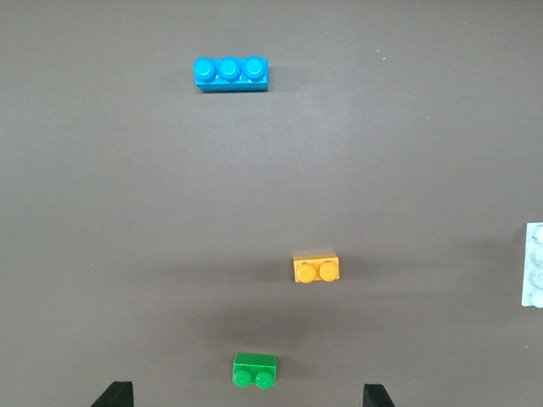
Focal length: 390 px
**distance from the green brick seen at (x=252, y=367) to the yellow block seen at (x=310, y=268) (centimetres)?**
17.2 centimetres

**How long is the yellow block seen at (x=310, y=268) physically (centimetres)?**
6.0 centimetres

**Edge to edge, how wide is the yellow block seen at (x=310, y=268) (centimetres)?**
3.5 centimetres

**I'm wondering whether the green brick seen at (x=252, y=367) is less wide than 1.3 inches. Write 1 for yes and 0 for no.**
0

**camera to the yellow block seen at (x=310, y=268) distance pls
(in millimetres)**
535 millimetres

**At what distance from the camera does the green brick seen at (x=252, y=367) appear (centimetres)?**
57.2 centimetres

